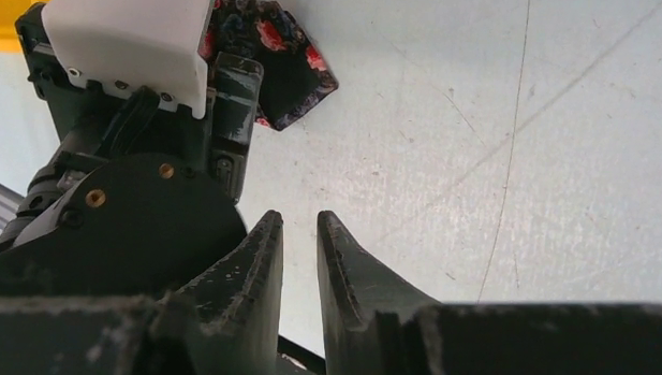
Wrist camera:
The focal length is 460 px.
Is the point at (167, 2) located more distant from the camera compared to the point at (567, 164)?
(A) No (B) Yes
Answer: A
Compute the depth difference, the point at (235, 35) minus the point at (486, 160).
(A) 23.6 centimetres (B) 4.5 centimetres (C) 13.6 centimetres (D) 7.8 centimetres
Answer: B
Find the depth of the point at (218, 289).
(A) 8.3 centimetres (B) 16.9 centimetres (C) 4.1 centimetres
Answer: A
depth of the point at (205, 128)
(A) 19.9 centimetres (B) 11.4 centimetres (C) 34.8 centimetres (D) 6.5 centimetres
Answer: A
